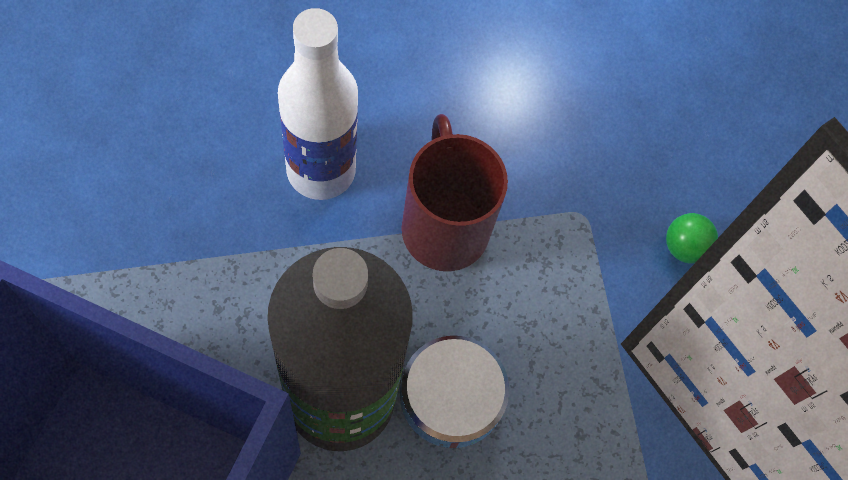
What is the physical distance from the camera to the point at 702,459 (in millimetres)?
892

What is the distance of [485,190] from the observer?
91.3cm

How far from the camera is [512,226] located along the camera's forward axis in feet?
3.12

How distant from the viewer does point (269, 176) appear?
0.95 m

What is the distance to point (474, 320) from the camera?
3.012 ft

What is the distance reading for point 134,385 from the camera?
0.85m

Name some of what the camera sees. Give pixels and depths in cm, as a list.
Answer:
- ball (690, 237): 91.4 cm

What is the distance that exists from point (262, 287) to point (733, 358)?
1.330 ft

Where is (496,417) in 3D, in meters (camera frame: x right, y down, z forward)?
(0.056, 0.138, 0.856)

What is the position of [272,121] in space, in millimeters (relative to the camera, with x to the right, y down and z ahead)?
(-133, -104, 968)

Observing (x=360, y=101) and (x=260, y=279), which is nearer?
(x=260, y=279)

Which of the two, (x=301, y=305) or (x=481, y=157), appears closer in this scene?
(x=301, y=305)

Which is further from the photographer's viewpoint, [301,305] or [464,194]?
[464,194]

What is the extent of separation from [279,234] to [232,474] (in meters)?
0.32

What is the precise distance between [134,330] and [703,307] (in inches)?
13.59

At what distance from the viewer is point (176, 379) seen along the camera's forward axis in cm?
73.6

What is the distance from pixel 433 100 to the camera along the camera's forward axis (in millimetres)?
987

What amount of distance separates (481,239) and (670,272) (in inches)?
7.07
